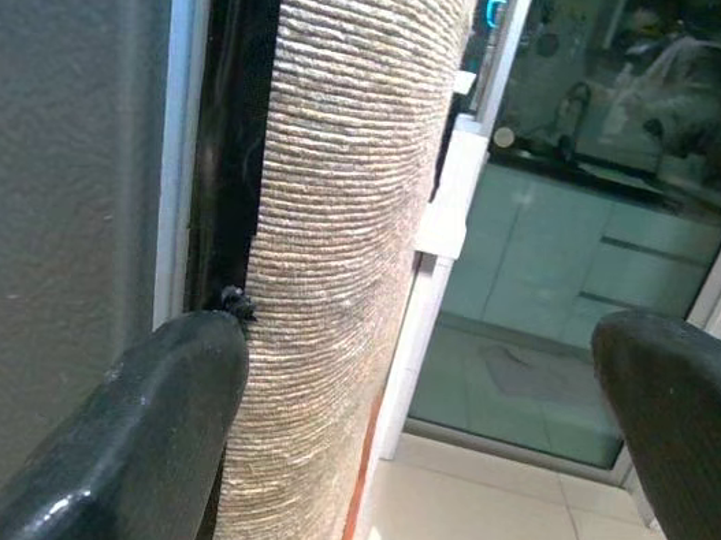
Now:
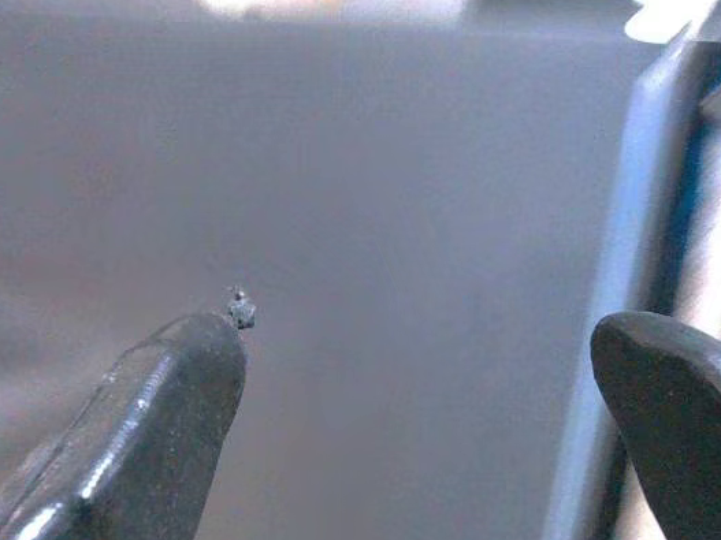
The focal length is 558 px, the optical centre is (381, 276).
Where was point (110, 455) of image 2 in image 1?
on the gripper
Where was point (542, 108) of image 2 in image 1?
out of view
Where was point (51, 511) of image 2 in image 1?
on the gripper
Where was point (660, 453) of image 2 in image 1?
on the gripper
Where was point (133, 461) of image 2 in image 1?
on the gripper
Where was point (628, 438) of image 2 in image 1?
on the gripper
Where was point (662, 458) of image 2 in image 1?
on the gripper
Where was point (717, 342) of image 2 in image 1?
on the gripper
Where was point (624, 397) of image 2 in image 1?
on the gripper
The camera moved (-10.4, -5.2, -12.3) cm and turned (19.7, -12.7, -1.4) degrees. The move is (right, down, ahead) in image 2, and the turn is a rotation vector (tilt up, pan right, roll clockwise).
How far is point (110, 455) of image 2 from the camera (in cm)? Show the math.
Match in image 1: it moves with the camera, so can't triangulate
Depth ~ 5.9 cm
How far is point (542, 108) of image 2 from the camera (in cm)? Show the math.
Match in image 1: out of view, so can't triangulate
Depth ~ 21.8 cm
